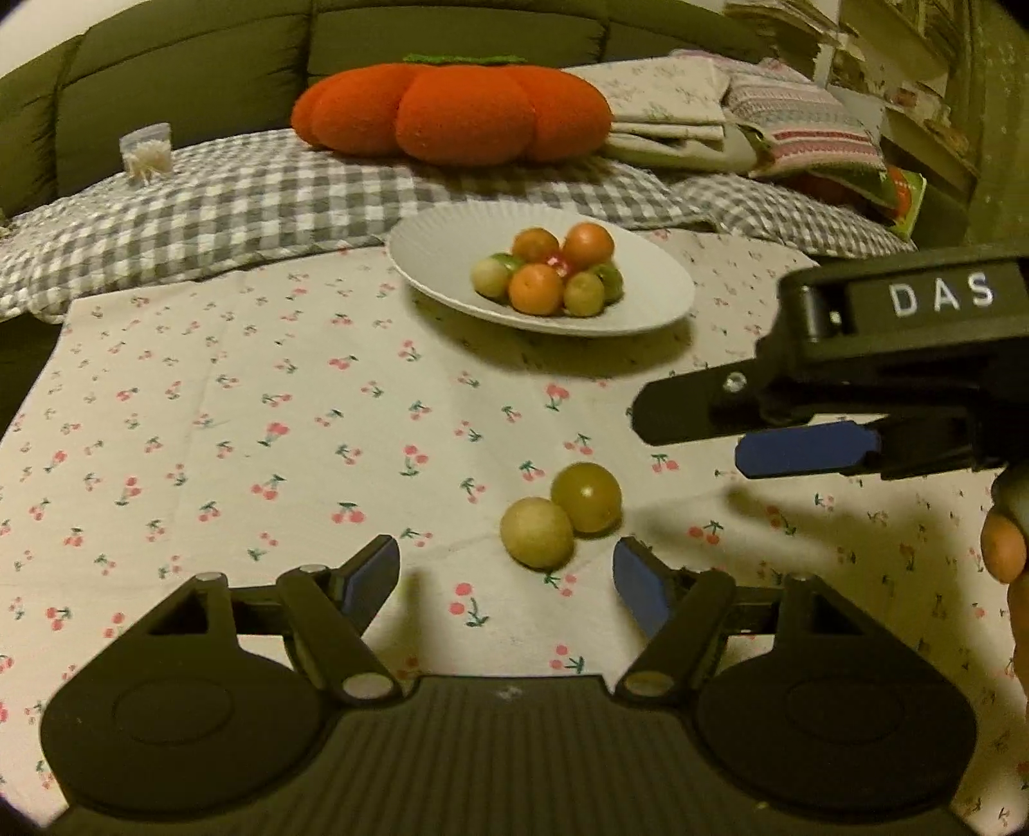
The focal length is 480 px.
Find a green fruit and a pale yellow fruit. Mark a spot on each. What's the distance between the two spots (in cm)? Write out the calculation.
Green fruit: pixel (584, 489), depth ≈ 18.2 cm
Pale yellow fruit: pixel (537, 535), depth ≈ 16.7 cm
Gap across the image ≈ 2.4 cm
Depth gap = 18.2 - 16.7 = 1.5 cm
Straight-line distance = sqrt(gap across the image^2 + depth gap^2) = sqrt(2.4^2 + 1.5^2) = 2.8 cm
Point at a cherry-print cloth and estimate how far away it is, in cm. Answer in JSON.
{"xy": [251, 425], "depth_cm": 22.4}
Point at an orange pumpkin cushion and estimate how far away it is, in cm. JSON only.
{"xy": [451, 114], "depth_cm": 34.5}
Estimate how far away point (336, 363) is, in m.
0.267
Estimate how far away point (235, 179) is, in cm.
35.3
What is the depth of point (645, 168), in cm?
61.3
